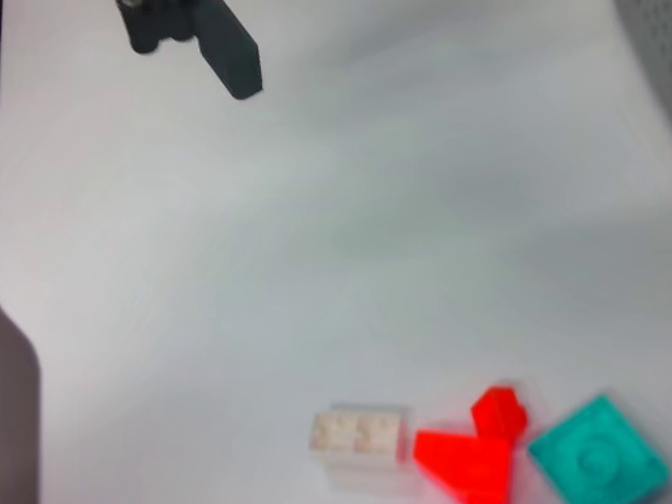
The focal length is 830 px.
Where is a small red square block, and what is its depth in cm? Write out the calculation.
Pixel: (500, 417)
Edge pixels: (473, 415), (526, 415)
Span in pixels = 526 - 473 = 53 px
Actual span ~ 1.8 cm
Distance = focal length * actual span / span in pixels = 830 * 1.8 / 53 = 28.2 cm
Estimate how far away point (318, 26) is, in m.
0.428
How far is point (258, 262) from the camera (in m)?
0.353
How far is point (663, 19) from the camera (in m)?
0.294
